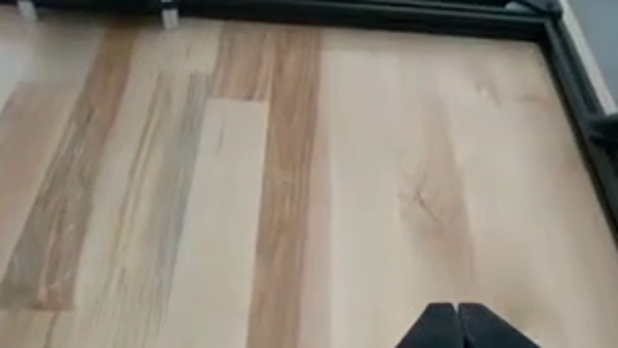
> What's the z-distance of point (x=531, y=150) from the camera, in centimetres?
46.9 cm
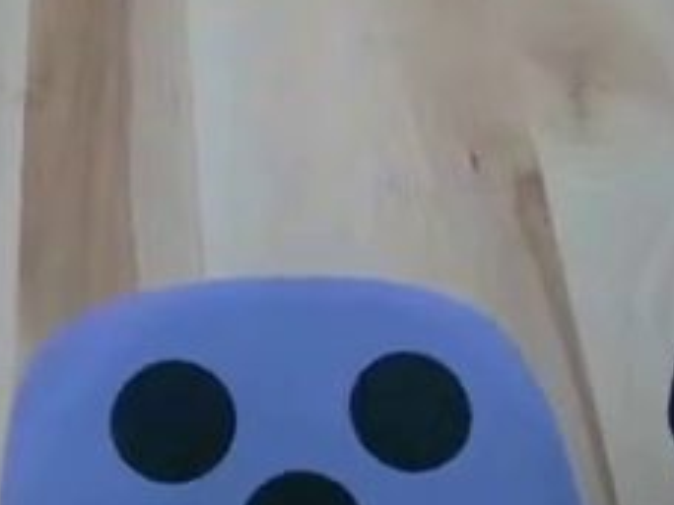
> What's the z-distance of point (x=557, y=258) from the camera, in centimetres?
24.4 cm
